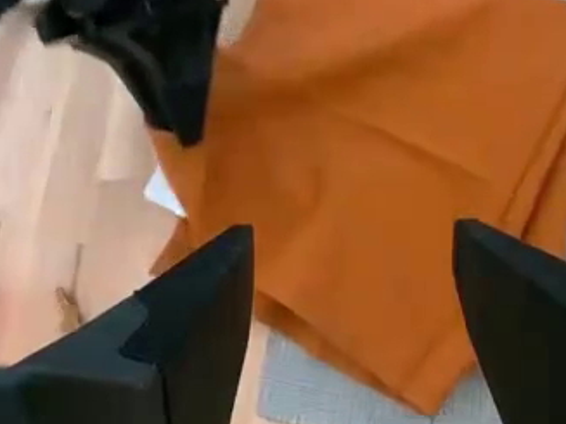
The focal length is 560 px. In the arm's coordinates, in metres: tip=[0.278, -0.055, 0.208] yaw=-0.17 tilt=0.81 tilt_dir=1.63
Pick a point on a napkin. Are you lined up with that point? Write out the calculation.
Napkin: at (404, 180)
Going straight down, the gripper lands at: (417, 348)
Error right in the image ≈ 0.001 m
Error up in the image ≈ 0.091 m
Image right, in the arm's axes = (cos(yaw), sin(yaw)) = (cos(-0.17), sin(-0.17)) = (0.986, -0.169)
Image up, in the arm's axes = (-sin(yaw), cos(yaw)) = (0.169, 0.986)
Move = error right × image right + error up × image up = 0.001 × (0.986, -0.169) + 0.091 × (0.169, 0.986) = (0.016, 0.090) m
New position = tip + move = (0.278, -0.055) + (0.016, 0.090) = (0.294, 0.035) m
Length of the move = √(0.016² + 0.090²) = 0.091 m
Lined up (within 0.02 m)? 0.091 ≥ 0.02, so no
